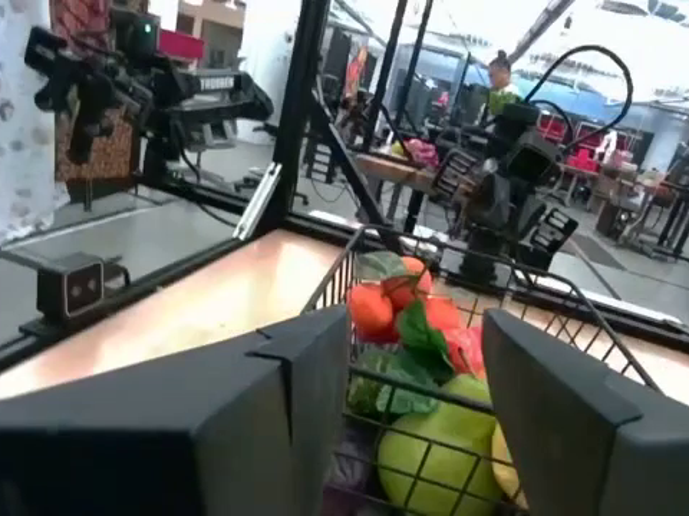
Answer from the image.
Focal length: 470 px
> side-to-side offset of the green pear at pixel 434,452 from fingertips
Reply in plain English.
The side offset from the fingertips to the green pear at pixel 434,452 works out to 2.8 cm right.
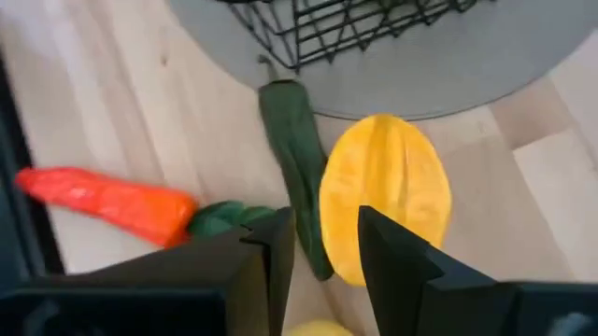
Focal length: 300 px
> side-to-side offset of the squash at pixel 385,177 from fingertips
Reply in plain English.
The side offset from the fingertips to the squash at pixel 385,177 works out to 3.7 cm right.
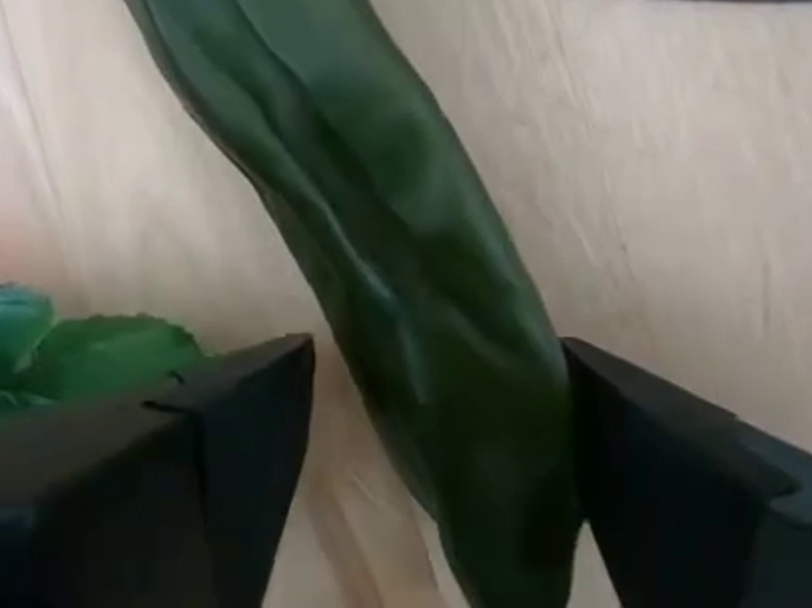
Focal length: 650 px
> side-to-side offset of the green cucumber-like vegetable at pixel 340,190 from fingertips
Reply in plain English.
The side offset from the fingertips to the green cucumber-like vegetable at pixel 340,190 works out to 1.7 cm left.
